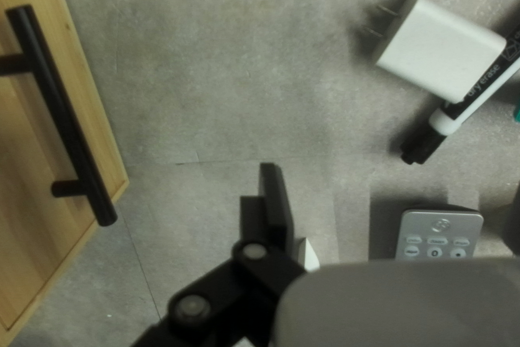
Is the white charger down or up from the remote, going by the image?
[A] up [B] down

A

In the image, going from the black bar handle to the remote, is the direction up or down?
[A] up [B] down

B

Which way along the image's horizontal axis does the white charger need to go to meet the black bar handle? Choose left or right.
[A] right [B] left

B

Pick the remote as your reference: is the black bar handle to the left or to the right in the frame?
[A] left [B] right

A

